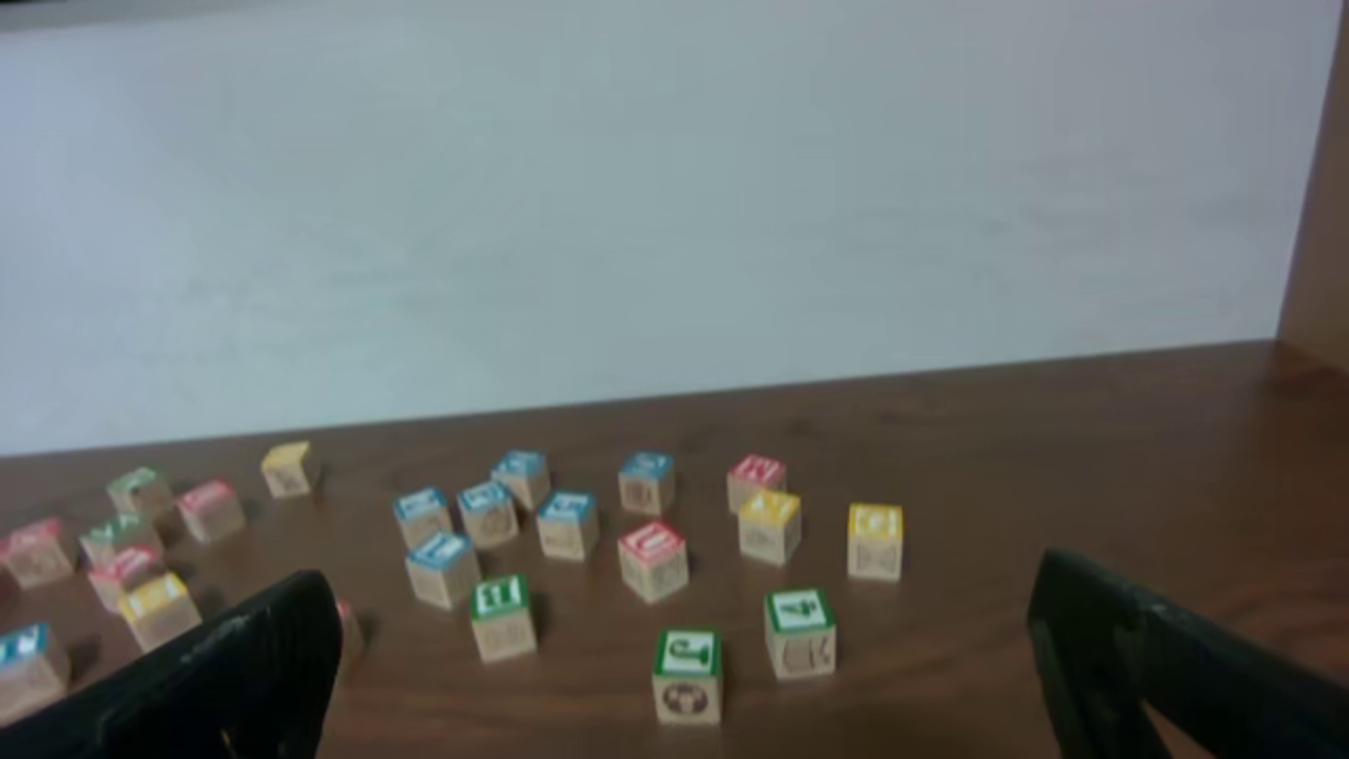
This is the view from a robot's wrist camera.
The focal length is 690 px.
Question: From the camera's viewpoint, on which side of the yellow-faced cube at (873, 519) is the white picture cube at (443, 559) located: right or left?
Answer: left

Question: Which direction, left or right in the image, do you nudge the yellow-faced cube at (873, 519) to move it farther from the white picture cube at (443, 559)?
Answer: right

